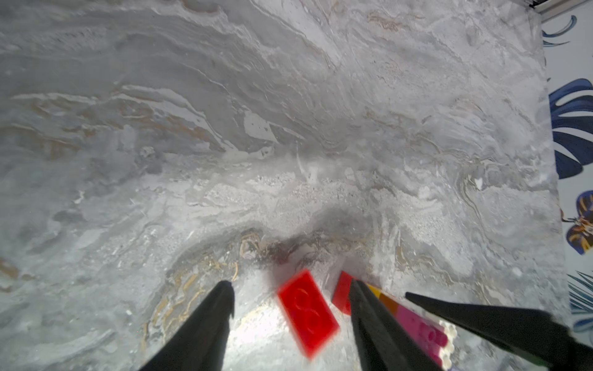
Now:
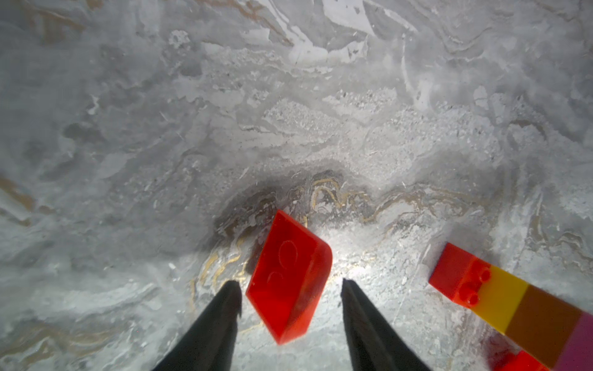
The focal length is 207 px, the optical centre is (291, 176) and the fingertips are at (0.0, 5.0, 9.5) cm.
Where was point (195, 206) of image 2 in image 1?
[151, 263]
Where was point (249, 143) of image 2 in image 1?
[194, 214]
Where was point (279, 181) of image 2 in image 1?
[216, 239]
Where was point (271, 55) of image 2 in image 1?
[210, 158]
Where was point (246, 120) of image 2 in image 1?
[193, 199]
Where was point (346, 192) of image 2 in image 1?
[265, 242]
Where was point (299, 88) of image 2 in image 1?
[230, 176]
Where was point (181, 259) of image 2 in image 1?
[137, 306]
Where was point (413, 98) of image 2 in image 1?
[306, 177]
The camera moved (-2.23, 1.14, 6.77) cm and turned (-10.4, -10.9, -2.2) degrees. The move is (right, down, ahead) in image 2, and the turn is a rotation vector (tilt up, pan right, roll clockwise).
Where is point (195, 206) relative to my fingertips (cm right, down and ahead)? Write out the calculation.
Same point in image 1: (151, 263)
Lens distortion: small
Corrected for the turn = (151, 263) rotated by (10.4, 10.9, 2.2) degrees = (206, 211)
Shift in x = 206 - 195 = 11 px
Pixels from centre = 206 - 291 = -85 px
Depth = (focal length * move right - pixels from centre * move ahead) / shift = (207 * (-2.23) - (-85) * 6.77) / 11 = (-461.61 - (-575.45)) / 11 = 113.84 / 11 = 10.3 cm
Right of the camera = (x - centre x) * depth / focal length = (195 - 291) * 10.3 / 207 = -4.8 cm
Down from the camera = (y - centre y) * depth / focal length = (206 - 176) * 10.3 / 207 = 1.5 cm
Offset = (right, down, depth) - fingertips = (-4.8, 1.5, 10.3) - (0.0, 5.0, 9.5) = (-4.8, -3.5, 0.8) cm
Would closing now pinch that exact spot? no
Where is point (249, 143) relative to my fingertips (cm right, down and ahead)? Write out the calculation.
Same point in image 1: (194, 214)
Lens distortion: small, but non-square pixels can throw off triangulation
Depth by eye ≈ 11.2 cm
Right of the camera ≈ -2.3 cm
Down from the camera ≈ -1.6 cm
Offset = (right, down, depth) - fingertips = (-2.3, -1.6, 11.2) - (0.0, 5.0, 9.5) = (-2.3, -6.6, 1.7) cm
Would closing now pinch that exact spot? no
